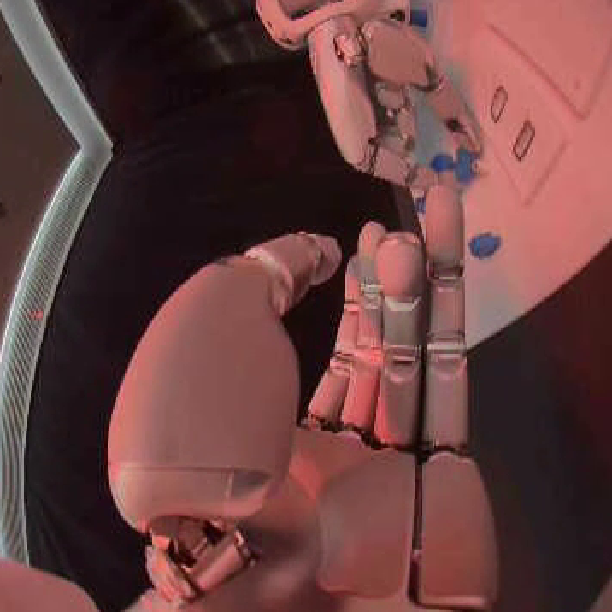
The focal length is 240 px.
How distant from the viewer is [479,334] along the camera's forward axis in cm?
19.3

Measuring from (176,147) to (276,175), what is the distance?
50.9 centimetres

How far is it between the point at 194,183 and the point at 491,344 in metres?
0.90

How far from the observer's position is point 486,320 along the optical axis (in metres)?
0.18

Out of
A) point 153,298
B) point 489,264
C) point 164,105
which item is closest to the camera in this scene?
point 489,264

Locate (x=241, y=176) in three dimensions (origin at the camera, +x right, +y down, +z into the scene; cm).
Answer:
(-21.6, -35.1, 72.5)

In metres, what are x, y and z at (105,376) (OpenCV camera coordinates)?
(-0.622, 0.187, 0.550)

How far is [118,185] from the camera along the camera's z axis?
31.70 inches

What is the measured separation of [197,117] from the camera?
2.812ft

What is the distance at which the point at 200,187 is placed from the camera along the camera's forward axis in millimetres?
735

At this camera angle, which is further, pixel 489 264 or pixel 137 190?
pixel 137 190

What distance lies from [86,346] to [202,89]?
41.96 inches

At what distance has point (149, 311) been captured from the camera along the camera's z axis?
0.61 m

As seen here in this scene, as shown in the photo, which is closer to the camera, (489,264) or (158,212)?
(489,264)

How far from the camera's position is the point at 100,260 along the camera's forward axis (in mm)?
693

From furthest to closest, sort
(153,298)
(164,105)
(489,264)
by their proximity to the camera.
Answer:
1. (164,105)
2. (153,298)
3. (489,264)

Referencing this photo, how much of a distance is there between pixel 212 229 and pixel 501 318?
2.370 feet

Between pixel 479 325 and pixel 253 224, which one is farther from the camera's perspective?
pixel 253 224

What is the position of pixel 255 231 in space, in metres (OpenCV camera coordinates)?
(-0.147, -0.175, 0.659)

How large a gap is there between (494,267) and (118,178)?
132.3 centimetres

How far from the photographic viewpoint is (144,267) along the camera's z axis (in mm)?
662

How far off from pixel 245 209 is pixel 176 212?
26.7 centimetres

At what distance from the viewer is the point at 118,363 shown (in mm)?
565
